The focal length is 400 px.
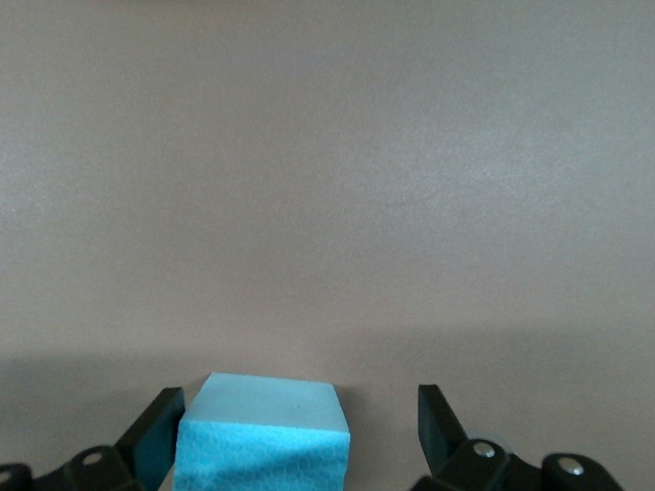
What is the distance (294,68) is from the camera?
0.667 ft

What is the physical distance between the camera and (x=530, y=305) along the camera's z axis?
0.210 meters

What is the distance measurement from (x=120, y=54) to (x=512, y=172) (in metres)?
0.210

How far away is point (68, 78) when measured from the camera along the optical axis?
0.630ft

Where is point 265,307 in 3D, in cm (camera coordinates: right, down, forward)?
(-3.2, 3.0, 19.6)

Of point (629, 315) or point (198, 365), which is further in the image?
point (629, 315)

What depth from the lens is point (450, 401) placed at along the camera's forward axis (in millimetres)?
202

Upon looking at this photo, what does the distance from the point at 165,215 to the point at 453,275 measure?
0.149m

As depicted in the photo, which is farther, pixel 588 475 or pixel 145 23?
pixel 145 23

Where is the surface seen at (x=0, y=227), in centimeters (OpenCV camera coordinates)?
(-15.7, -0.9, 18.7)

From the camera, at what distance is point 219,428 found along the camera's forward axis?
13.7cm

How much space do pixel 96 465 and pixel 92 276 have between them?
0.114 meters

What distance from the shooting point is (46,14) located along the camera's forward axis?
19.2 centimetres

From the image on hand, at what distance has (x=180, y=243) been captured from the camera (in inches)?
7.64

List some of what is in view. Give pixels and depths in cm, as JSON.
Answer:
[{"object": "cyan block", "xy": [262, 431], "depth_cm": 13.8}]

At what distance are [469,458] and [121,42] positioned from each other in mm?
230

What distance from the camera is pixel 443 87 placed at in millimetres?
211
